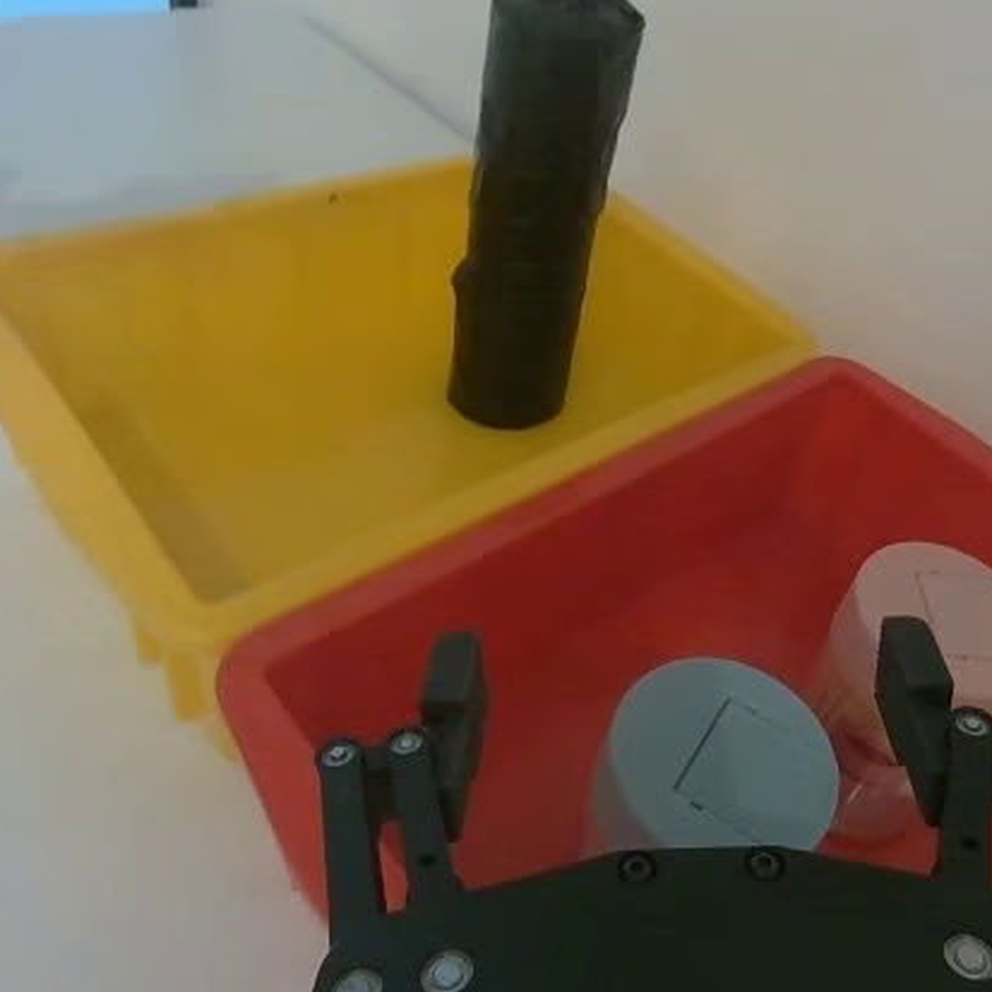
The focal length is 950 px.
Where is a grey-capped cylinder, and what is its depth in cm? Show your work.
Position in the image: (714, 757)
Edge pixels: (604, 754), (834, 754)
Size in pixels = 834 - 604 = 230 px
Physical size ≈ 4.8 cm
Depth = focal length · physical size / size in pixels = 950 · 4.8 / 230 = 19.8 cm
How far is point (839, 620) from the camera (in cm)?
24.4
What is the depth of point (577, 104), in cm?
29.1
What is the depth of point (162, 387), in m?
0.35
